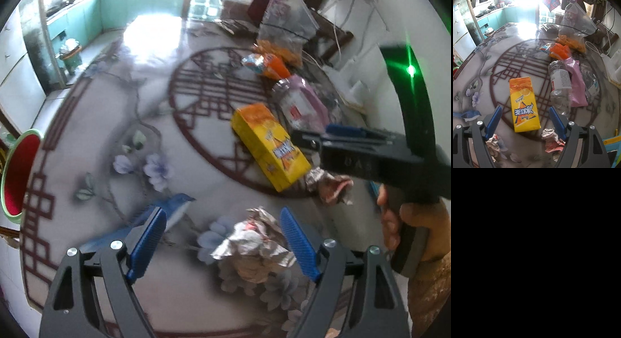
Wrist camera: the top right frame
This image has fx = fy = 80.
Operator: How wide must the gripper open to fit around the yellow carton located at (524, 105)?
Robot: 5.8 centimeters
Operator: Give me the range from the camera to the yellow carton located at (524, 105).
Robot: 17.4 centimeters
